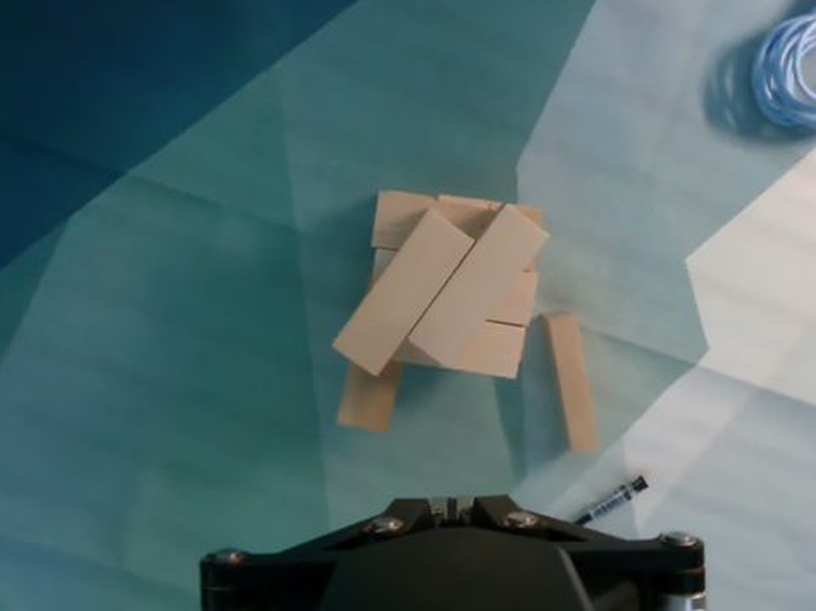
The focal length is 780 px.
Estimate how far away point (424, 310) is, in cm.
34.7
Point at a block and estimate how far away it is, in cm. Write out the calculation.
Position in the image: (560, 320)
Edge pixels: (558, 311), (588, 451)
Apparent span = √((588 - 558)² + (451 - 311)²) = 143 px
Physical span ≈ 7.9 cm
Depth = focal length · physical span / apparent span = 780 · 7.9 / 143 = 43.1 cm
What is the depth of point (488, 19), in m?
0.412
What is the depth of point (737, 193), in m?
0.433
